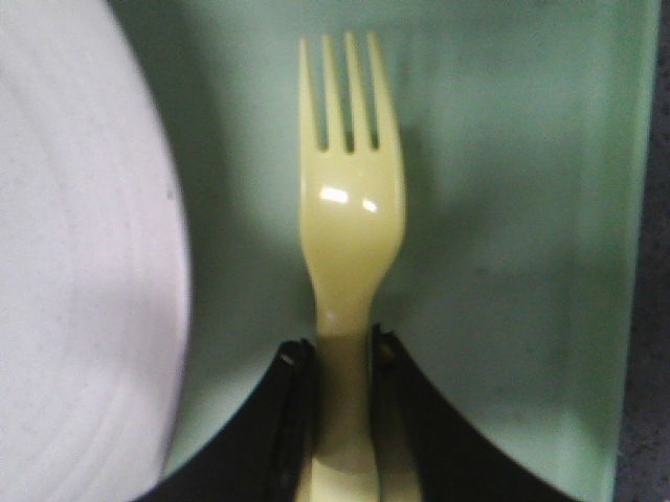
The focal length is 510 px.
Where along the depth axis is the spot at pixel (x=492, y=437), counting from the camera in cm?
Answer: 14.0
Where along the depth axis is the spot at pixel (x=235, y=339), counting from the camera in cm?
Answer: 13.7
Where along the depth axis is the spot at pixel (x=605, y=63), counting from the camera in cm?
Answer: 12.4
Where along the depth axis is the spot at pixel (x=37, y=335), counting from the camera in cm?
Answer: 13.5
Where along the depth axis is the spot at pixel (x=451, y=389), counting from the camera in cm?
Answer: 13.9
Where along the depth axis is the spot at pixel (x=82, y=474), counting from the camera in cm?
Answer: 13.3
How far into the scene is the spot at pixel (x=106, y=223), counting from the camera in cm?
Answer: 12.3
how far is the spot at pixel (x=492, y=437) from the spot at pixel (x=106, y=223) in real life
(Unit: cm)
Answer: 11.4
